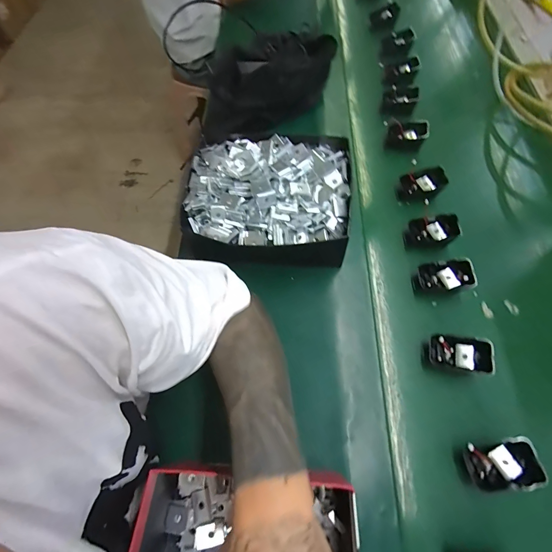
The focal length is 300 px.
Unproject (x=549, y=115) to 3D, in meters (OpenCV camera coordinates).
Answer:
(0.502, -0.295, 0.549)

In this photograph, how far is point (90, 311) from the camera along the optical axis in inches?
7.23

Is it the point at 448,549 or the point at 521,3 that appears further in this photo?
the point at 521,3

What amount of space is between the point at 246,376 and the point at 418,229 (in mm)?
364

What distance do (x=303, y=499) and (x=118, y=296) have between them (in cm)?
19.0

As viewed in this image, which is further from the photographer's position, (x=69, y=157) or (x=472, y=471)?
(x=69, y=157)

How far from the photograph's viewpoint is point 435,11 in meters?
0.729

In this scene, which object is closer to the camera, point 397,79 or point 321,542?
point 321,542

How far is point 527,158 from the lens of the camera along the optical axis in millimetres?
620

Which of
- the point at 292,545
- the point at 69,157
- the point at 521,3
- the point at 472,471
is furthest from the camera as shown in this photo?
the point at 69,157

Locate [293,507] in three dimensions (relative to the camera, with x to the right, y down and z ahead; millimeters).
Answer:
(12, 157, 203)

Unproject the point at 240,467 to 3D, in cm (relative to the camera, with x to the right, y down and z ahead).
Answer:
(-2.7, 14.2, 22.1)

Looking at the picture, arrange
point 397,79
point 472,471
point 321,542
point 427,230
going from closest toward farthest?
point 321,542, point 472,471, point 427,230, point 397,79

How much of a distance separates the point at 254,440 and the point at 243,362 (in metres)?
0.068

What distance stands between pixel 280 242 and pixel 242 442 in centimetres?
23.7

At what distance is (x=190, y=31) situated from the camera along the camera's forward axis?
3.166ft

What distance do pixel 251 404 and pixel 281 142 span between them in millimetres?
383

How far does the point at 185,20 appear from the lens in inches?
36.11

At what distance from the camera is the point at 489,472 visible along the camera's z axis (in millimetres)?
337

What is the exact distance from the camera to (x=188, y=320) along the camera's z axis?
26.2 cm

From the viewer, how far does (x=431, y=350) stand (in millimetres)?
396

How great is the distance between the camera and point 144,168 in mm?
1485

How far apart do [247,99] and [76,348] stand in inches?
21.13
